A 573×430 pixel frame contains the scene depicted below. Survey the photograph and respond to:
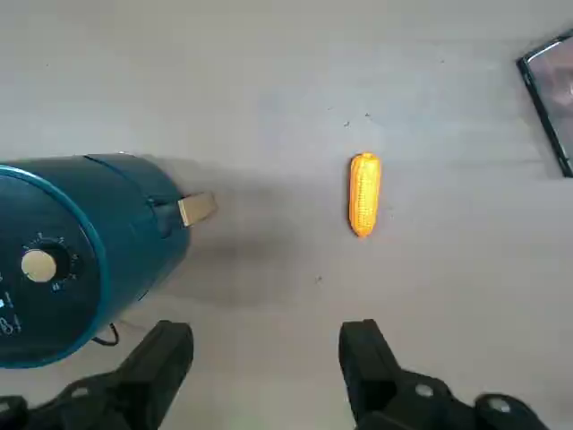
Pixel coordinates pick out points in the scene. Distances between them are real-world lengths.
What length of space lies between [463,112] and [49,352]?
2.110 feet

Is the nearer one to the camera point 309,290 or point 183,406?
point 309,290

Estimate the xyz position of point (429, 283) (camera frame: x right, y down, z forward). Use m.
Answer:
(0.244, 0.113, 0.601)

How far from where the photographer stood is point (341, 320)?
0.616 meters

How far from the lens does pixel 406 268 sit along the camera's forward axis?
597 mm

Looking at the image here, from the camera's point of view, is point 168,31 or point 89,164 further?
point 168,31

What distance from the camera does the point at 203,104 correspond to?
55.3 cm

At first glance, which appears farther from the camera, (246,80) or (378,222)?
(378,222)

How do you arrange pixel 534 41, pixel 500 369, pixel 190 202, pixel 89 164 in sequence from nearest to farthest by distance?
pixel 89 164 < pixel 190 202 < pixel 534 41 < pixel 500 369

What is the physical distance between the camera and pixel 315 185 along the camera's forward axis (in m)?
0.574

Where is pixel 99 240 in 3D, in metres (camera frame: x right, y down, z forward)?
(-0.182, 0.021, 0.331)

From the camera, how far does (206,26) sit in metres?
0.533

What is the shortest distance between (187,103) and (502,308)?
2.111ft

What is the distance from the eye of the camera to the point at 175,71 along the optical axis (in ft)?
1.787

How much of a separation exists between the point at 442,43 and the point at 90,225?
54.9cm

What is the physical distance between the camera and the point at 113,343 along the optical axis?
2.073 feet

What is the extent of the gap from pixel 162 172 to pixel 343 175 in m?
0.294

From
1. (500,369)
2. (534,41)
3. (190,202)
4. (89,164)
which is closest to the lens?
(89,164)

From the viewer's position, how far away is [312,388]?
0.641 meters

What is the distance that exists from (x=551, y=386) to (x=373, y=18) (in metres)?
0.721

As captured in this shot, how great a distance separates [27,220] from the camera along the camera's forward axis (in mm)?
325

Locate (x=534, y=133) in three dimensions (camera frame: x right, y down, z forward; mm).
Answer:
(395, -138, 553)

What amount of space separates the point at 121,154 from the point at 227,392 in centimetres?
46.7
